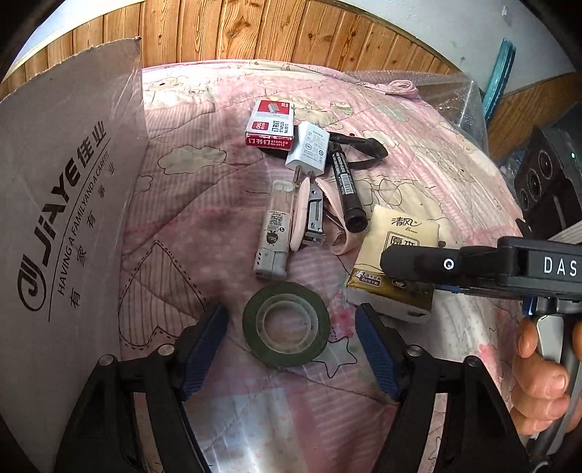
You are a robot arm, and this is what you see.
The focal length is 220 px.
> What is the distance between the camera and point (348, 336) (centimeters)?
Estimated at 12.1 centimeters.
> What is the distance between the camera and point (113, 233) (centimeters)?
Estimated at 10.8 centimeters.
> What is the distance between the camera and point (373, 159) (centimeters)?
Estimated at 21.7 centimeters.
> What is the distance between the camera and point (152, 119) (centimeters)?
Estimated at 21.2 centimeters.
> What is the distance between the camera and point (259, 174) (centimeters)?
Estimated at 18.2 centimeters.
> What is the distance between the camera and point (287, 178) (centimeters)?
Estimated at 18.7 centimeters.
